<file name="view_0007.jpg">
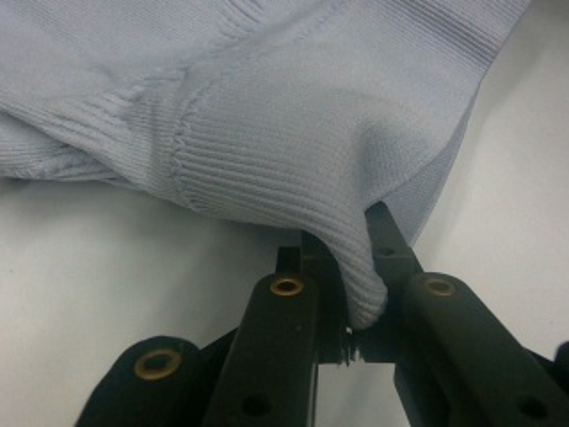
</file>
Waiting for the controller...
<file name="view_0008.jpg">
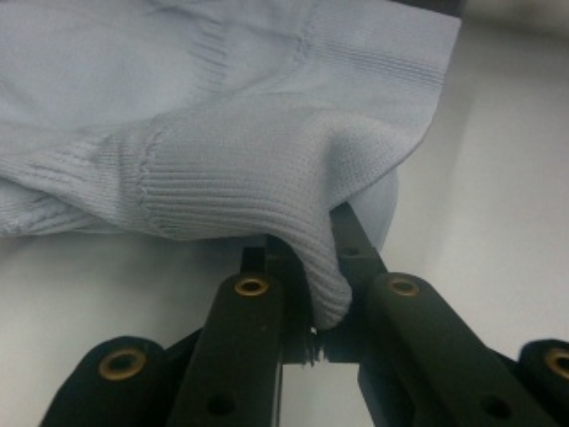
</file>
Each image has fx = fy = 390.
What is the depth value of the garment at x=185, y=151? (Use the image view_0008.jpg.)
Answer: 94 mm.
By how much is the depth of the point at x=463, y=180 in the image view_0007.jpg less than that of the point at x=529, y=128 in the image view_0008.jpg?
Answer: 51 mm.
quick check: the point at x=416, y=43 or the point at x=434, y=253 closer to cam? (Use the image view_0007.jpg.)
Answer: The point at x=434, y=253.
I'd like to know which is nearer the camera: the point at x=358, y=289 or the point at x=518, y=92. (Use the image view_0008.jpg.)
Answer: The point at x=358, y=289.
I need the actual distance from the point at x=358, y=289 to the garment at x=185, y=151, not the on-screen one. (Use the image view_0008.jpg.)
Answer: 52 mm.
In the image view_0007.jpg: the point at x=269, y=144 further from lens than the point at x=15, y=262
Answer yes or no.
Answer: No.
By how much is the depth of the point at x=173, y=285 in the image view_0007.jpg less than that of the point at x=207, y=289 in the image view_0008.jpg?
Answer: 25 mm.
